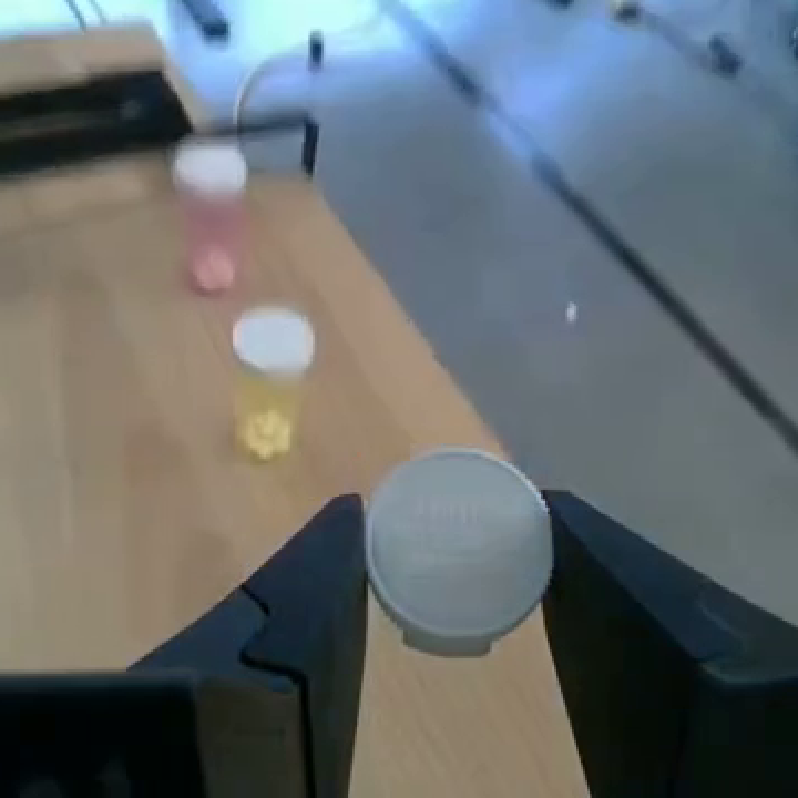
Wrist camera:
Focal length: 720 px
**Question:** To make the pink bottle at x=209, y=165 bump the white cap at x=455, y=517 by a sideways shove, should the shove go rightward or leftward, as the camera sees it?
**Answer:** rightward

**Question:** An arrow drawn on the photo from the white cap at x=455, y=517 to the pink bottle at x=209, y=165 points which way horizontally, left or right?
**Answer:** left

